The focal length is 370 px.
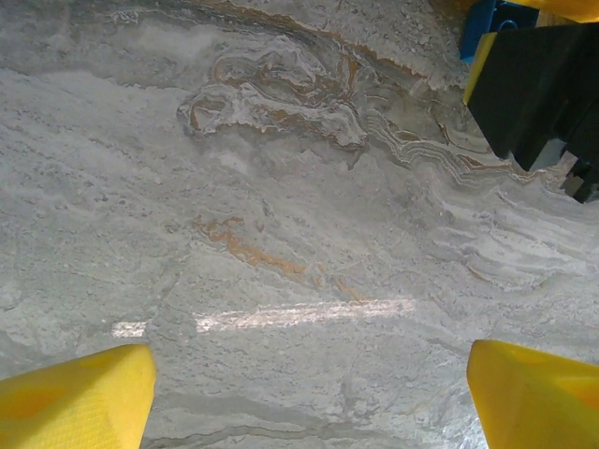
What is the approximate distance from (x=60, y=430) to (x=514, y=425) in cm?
8.4

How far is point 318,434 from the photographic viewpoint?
255 mm

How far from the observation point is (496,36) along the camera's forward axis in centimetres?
16.3

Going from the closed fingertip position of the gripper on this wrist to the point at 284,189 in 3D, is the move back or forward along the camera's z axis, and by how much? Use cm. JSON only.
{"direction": "forward", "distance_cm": 11.8}

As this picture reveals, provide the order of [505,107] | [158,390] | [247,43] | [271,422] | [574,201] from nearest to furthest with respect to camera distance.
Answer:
[505,107]
[247,43]
[158,390]
[271,422]
[574,201]

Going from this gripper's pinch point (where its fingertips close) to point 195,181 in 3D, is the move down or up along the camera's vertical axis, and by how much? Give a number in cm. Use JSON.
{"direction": "up", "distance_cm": 5.8}

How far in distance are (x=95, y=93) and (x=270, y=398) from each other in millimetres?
203

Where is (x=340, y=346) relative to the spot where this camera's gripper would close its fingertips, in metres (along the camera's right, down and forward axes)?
(0.023, 0.046, 0.151)

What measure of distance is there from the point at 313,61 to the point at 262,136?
0.049m

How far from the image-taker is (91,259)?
0.190 m

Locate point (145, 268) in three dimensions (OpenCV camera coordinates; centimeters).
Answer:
(-8.6, 2.4, 19.9)

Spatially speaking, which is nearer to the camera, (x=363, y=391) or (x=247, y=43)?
(x=247, y=43)

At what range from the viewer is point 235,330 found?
221 mm

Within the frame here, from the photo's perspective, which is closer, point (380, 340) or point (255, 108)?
point (255, 108)

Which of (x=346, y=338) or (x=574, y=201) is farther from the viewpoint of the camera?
(x=574, y=201)

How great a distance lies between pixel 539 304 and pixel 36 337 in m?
0.341

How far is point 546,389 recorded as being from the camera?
65 mm

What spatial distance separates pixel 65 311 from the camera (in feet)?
0.628

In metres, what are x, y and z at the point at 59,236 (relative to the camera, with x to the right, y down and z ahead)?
(-0.123, 0.006, 0.183)

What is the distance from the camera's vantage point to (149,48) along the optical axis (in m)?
0.177

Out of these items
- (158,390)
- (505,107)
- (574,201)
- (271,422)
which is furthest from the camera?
(574,201)

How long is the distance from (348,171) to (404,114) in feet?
0.161

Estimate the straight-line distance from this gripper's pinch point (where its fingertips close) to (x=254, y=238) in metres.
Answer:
0.126

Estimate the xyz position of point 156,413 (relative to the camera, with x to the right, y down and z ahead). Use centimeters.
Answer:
(-8.8, 11.3, 21.8)

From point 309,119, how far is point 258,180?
44 mm

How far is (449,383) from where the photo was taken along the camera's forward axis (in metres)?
0.279

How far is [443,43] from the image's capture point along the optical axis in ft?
0.716
